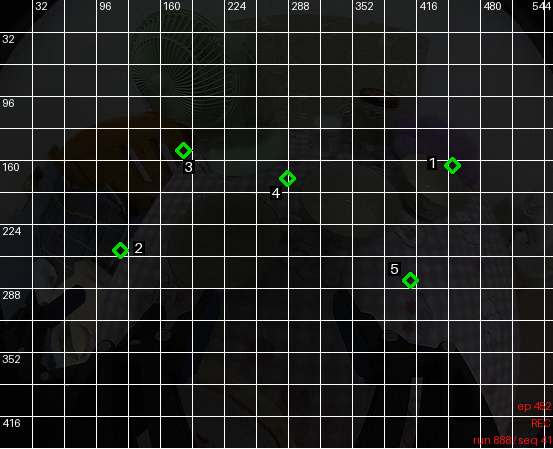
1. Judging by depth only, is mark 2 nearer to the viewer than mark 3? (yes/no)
no
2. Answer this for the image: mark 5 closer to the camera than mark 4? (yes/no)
yes
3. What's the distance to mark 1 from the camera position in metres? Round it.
0.32 meters
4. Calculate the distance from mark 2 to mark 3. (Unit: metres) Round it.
0.47 meters
